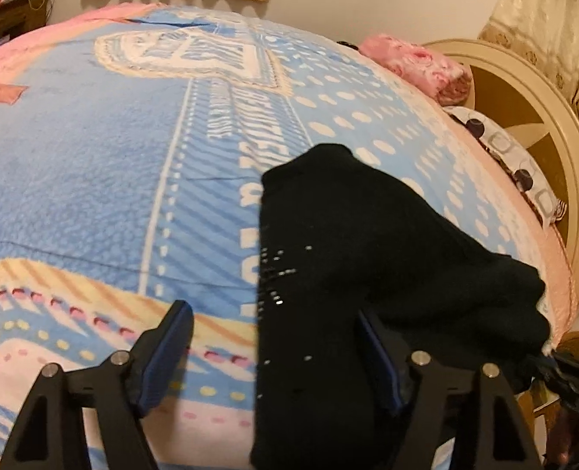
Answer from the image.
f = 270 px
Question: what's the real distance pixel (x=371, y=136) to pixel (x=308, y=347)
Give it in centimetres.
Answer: 28.3cm

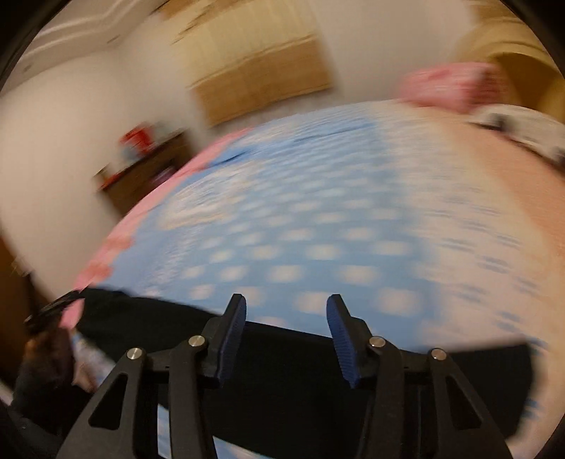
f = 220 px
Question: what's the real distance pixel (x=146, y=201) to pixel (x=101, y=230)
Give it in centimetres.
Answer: 169.1cm

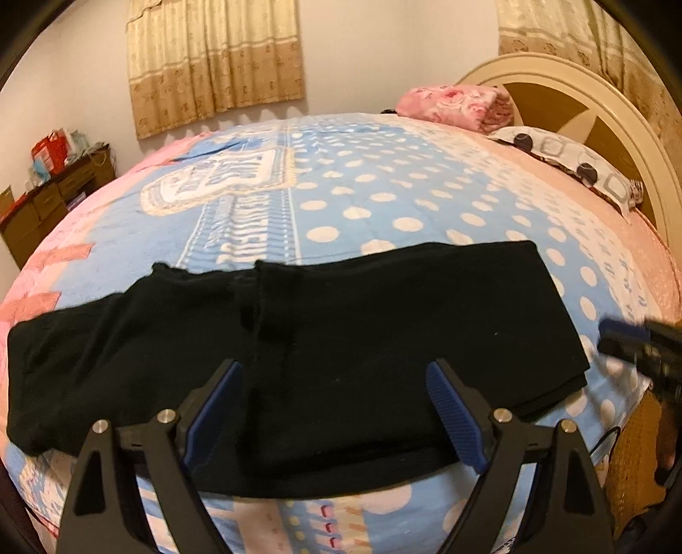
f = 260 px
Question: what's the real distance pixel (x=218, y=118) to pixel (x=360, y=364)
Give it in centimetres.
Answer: 234.0cm

